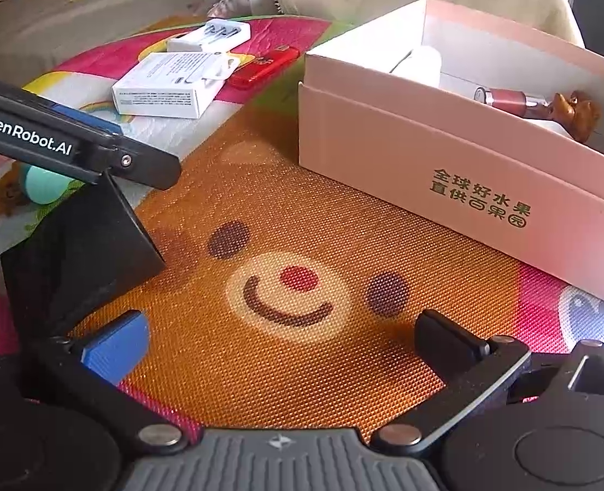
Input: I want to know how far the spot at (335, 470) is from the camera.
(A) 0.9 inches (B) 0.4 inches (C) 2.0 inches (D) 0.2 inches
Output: C
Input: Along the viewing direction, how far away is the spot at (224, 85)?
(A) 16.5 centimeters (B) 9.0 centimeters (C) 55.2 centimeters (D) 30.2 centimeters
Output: D
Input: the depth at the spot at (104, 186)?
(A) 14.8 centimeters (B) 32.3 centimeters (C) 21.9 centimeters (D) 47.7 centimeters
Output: A
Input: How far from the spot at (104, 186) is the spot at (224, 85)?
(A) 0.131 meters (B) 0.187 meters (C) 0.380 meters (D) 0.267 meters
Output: B
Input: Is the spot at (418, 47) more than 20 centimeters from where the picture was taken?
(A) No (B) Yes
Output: B
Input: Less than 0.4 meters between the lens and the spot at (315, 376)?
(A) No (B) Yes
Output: B
